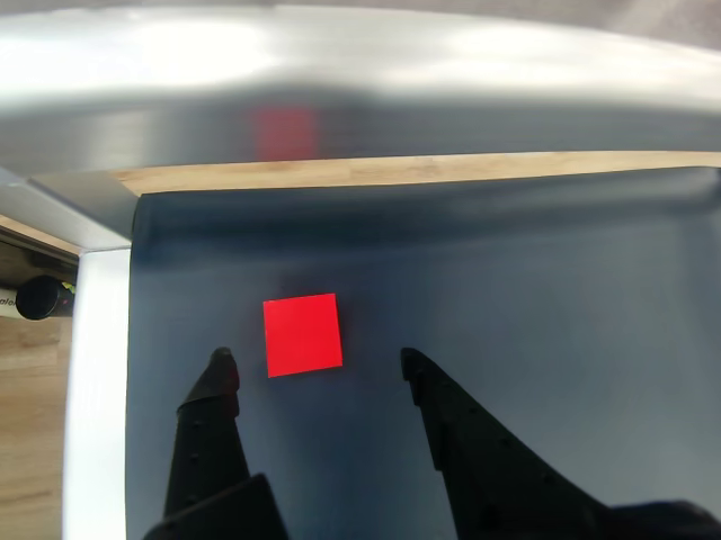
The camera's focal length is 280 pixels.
The spot at pixel <318, 524>: less than 0.05 m from camera?

no

How far from the silvery rail near <361, 91> is the spot at pixel <356, 135> (meters)?

0.014 m

How do the red cube near <302, 333> and the silvery rail near <361, 91> compare, which is closer to the camera?

the silvery rail

The spot at pixel <379, 213> is less than 0.072 m from camera, true?

no

How far from the red cube near <302, 333> is the spot at pixel <661, 347> (meters)?

0.217 m

So how far is the spot at pixel <274, 36> from the spot at pixel <318, 524> (meters)?

0.181 m

What is the depth value of the spot at pixel <661, 347> (meters)?

0.166 m

